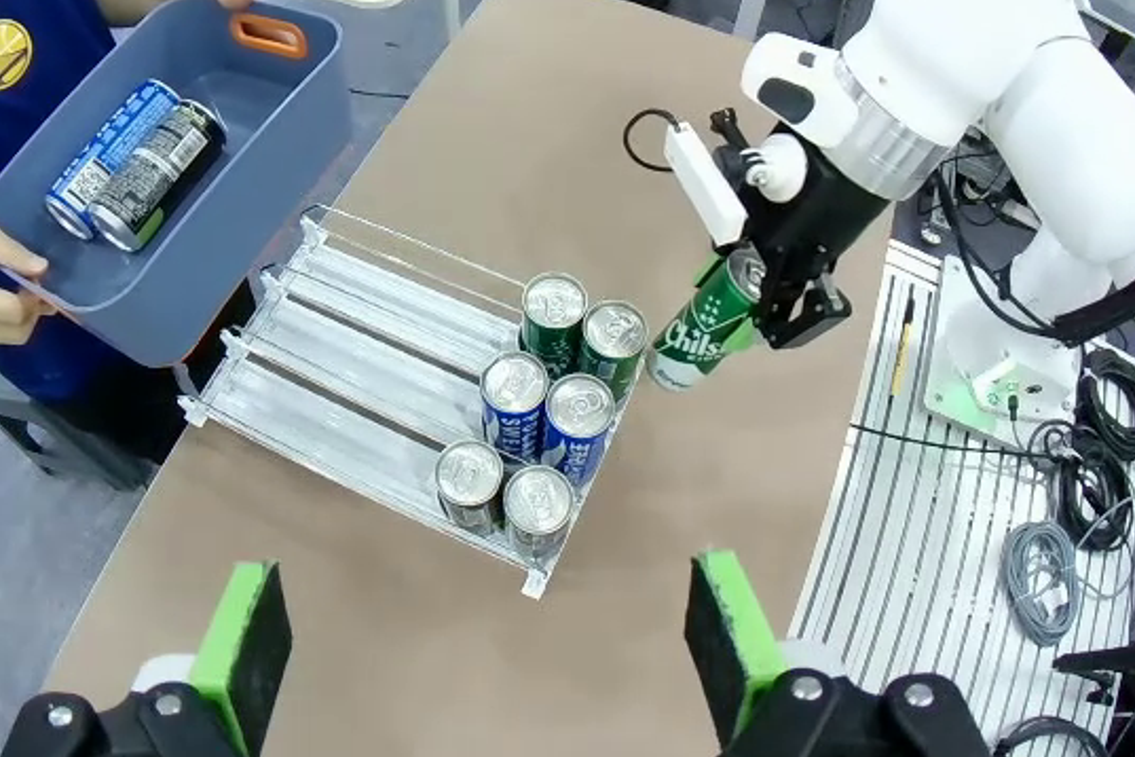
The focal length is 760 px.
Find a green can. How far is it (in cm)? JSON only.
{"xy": [713, 326], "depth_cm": 54.1}
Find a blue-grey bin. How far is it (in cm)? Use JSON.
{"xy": [263, 68], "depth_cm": 61.7}
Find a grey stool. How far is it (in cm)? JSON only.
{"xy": [79, 453], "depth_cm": 147.4}
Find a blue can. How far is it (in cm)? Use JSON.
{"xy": [102, 157], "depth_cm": 51.9}
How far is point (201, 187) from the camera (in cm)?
56.3
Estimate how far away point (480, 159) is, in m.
0.85
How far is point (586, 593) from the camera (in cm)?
63.3
